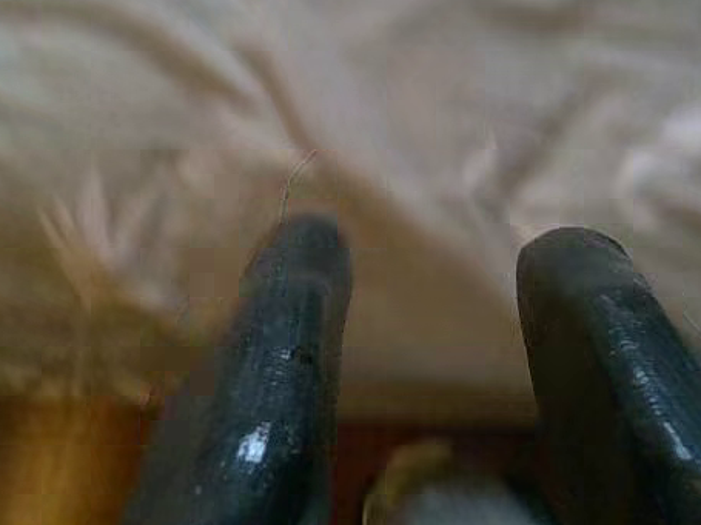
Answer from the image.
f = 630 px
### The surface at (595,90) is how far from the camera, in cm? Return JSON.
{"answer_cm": 25.1}

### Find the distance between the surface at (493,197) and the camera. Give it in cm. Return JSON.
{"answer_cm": 24.2}

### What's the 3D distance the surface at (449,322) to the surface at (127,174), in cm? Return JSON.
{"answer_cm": 14.0}

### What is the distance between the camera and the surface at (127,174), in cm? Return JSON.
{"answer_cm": 25.0}

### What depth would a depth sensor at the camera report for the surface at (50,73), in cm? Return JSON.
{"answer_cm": 25.7}

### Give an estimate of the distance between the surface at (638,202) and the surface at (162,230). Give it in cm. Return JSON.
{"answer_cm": 19.0}

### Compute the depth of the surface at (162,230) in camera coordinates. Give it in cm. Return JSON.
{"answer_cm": 25.0}

